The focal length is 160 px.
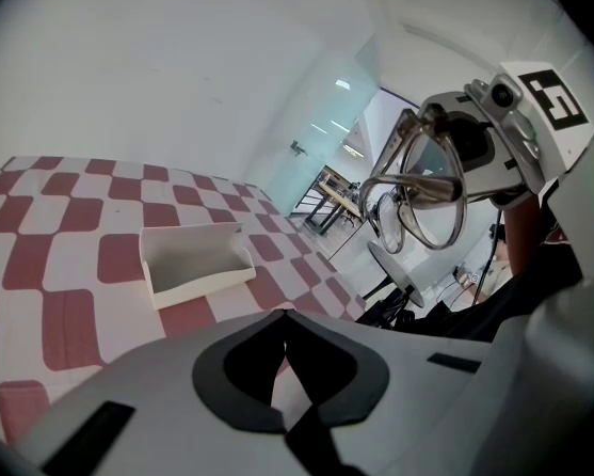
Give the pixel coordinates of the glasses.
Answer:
(422, 196)

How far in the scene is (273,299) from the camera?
27.1cm

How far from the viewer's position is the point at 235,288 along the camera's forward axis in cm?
23.7

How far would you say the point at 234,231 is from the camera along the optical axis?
0.273 metres

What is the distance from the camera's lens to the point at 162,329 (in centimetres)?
13.0

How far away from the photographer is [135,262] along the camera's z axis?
0.155 m

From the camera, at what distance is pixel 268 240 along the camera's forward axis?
0.401 metres

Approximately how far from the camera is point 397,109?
5.754 feet

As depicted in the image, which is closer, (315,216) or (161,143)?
(161,143)

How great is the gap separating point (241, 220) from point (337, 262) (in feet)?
6.793

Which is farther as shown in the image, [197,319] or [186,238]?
[186,238]

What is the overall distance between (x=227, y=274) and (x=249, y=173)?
1.287 m

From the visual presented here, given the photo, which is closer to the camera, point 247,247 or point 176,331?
point 176,331

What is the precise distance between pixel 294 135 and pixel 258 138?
0.387 m

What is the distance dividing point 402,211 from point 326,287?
0.337m

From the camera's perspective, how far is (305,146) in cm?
151.6

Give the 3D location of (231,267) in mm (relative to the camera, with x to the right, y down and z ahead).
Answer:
(-110, 51, 259)

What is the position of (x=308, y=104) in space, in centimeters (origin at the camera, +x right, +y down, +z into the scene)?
(12.3, -114.6, 113.7)
